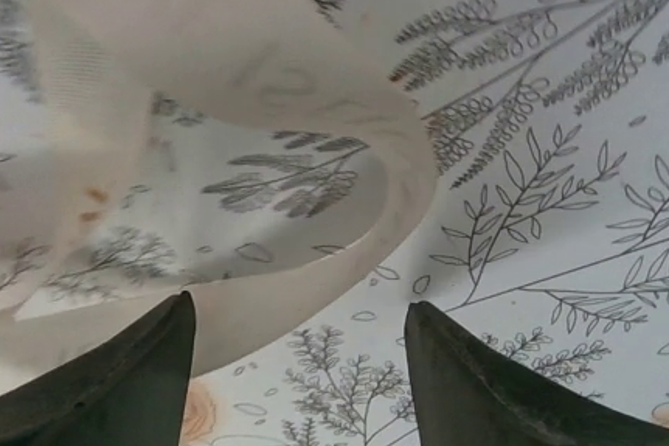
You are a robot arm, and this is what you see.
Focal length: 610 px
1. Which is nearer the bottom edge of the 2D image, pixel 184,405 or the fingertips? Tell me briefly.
Pixel 184,405 is nearer the bottom of the 2D image than the fingertips.
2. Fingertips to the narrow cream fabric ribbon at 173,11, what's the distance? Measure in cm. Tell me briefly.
Right now, the narrow cream fabric ribbon at 173,11 is 7.4 cm from the gripper tips.
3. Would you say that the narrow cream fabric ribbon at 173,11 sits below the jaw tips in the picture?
No.
